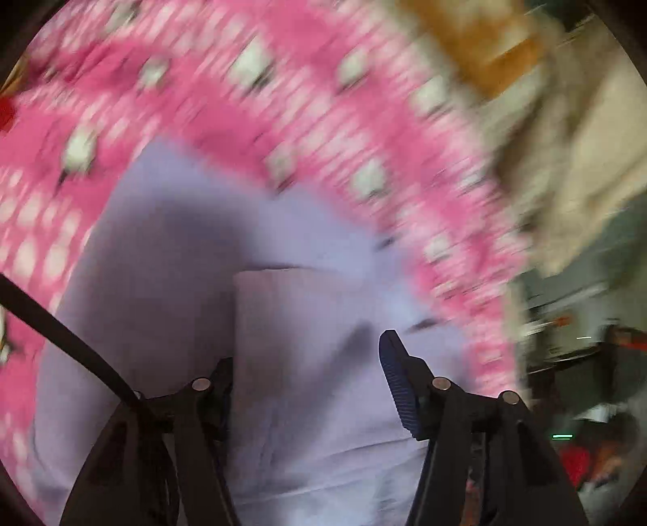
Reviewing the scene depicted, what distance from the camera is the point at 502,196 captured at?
0.373 metres

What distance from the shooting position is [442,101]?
23.1 cm

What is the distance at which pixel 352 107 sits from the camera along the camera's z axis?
21.6 centimetres

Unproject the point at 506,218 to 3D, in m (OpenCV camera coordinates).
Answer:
(0.344, -0.100, 0.371)

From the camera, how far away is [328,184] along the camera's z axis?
0.851ft

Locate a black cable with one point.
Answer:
(68, 336)

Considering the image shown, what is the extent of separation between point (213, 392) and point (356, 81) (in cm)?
27.7

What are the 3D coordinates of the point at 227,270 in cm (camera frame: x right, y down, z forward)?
(-5.1, -0.1, 12.6)

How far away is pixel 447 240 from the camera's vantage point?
0.369m

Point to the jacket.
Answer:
(291, 316)

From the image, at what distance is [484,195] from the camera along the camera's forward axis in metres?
0.360

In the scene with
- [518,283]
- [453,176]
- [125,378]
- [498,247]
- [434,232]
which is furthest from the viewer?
[518,283]

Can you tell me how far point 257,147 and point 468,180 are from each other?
0.306m

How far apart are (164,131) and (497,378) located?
26.99 inches

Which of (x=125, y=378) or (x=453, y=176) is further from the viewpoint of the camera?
(x=453, y=176)

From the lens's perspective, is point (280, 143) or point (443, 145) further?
point (443, 145)

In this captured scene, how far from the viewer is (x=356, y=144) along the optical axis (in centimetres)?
24.0

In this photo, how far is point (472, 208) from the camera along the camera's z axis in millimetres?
365

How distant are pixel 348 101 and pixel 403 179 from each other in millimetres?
113
